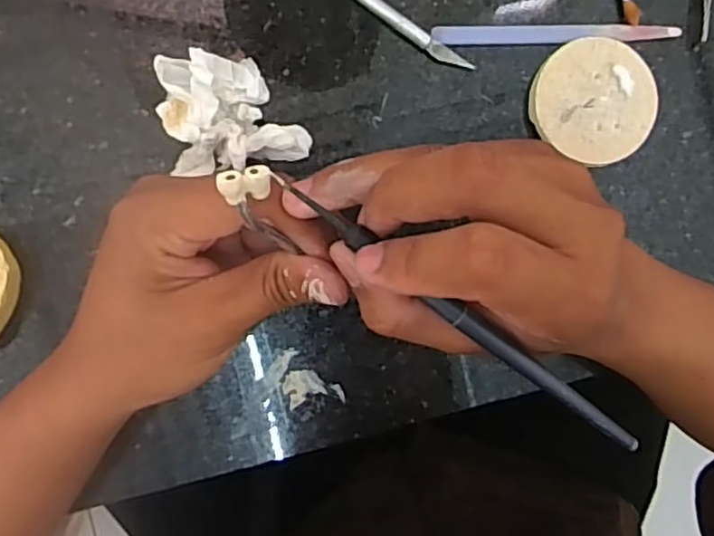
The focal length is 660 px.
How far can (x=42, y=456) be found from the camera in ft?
0.878

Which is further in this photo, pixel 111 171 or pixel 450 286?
pixel 111 171

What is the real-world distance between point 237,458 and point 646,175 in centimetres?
27.6

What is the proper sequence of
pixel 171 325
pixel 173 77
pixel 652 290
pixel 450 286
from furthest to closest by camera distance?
pixel 173 77
pixel 652 290
pixel 171 325
pixel 450 286

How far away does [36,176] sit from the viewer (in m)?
0.353

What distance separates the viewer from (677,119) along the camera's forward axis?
36.7 centimetres

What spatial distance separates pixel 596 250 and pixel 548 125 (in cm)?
17.4

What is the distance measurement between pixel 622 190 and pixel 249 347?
0.737ft

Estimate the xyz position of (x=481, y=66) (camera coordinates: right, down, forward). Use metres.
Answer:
(0.069, -0.111, 0.362)

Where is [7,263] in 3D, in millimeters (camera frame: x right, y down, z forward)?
(-170, -2, 336)

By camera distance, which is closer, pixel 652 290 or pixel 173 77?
pixel 652 290

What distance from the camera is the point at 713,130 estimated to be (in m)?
0.367

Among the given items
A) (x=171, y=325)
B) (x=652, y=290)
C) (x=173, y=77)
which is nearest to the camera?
(x=171, y=325)

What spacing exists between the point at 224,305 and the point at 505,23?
0.753 feet

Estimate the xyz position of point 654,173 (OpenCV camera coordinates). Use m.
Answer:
(0.169, -0.054, 0.368)

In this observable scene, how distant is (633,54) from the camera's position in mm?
352

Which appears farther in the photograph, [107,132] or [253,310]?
[107,132]

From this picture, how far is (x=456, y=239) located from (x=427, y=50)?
20.8 centimetres

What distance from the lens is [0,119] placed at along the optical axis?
13.87 inches

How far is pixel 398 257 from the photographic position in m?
0.197

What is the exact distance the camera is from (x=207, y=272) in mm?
248

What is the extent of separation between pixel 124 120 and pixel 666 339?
0.935 feet

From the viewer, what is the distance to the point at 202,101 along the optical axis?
0.337 metres
